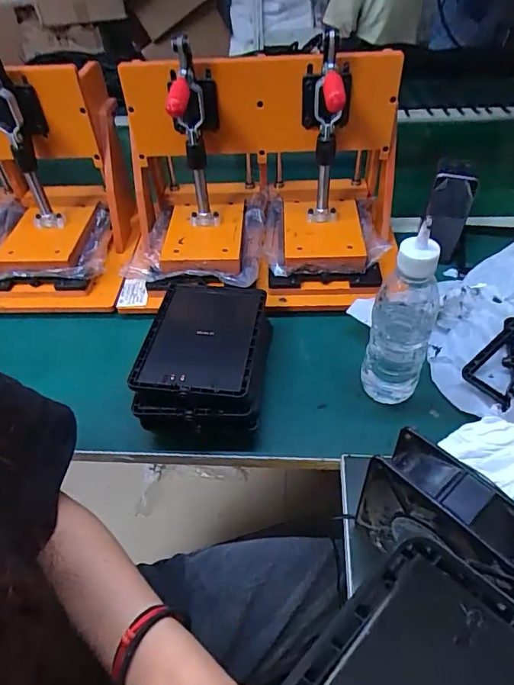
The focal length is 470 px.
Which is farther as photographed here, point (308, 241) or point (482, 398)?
point (308, 241)

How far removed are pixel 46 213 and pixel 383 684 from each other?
667mm

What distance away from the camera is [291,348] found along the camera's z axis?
569 millimetres

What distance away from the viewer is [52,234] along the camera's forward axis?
0.67 metres

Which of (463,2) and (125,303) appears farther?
(463,2)

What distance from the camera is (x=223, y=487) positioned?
1273mm

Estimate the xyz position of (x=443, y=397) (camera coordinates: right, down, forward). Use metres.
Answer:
(0.202, 0.059, 0.505)

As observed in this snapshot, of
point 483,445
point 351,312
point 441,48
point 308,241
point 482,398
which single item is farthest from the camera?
point 441,48

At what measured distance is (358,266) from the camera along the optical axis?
23.29 inches

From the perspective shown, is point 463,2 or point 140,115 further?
point 463,2

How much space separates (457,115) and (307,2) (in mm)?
1863

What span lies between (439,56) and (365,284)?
1.00 meters

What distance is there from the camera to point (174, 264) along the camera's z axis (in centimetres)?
60.2

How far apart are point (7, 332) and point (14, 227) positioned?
163 mm

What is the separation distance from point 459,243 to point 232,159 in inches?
18.60

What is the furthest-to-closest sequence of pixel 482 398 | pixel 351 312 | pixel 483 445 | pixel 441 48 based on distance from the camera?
pixel 441 48 → pixel 351 312 → pixel 482 398 → pixel 483 445

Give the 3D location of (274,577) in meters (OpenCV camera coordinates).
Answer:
(0.019, 0.250, 0.498)

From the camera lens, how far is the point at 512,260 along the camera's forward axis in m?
0.62

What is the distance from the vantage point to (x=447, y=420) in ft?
1.58

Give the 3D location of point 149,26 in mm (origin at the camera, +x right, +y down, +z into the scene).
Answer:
(-545, -1608, 2373)

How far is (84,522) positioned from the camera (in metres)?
0.35

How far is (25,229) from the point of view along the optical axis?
66.6 centimetres

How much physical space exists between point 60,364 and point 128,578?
386 mm
